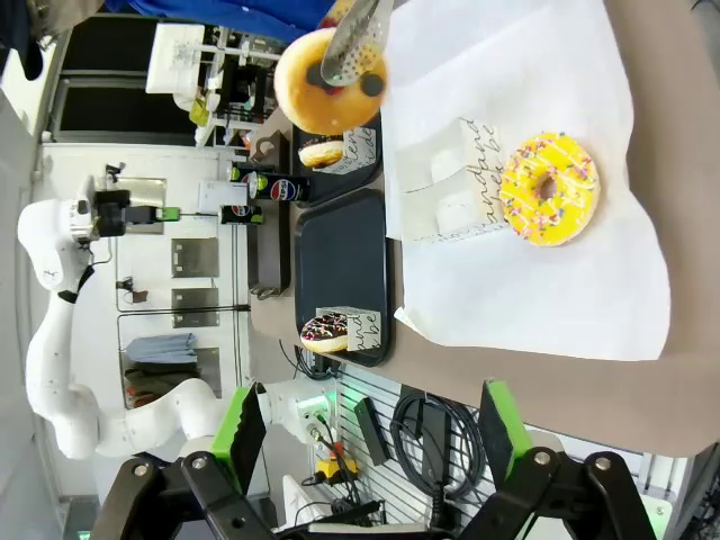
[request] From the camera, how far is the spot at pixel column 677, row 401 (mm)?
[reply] 233mm
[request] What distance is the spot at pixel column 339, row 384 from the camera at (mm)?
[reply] 1014mm
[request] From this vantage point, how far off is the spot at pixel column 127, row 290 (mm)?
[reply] 3446mm
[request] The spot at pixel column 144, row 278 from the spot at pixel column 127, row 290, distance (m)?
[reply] 0.208m
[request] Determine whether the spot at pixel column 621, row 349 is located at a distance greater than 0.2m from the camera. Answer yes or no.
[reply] yes
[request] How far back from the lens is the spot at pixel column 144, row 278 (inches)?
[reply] 139.2in
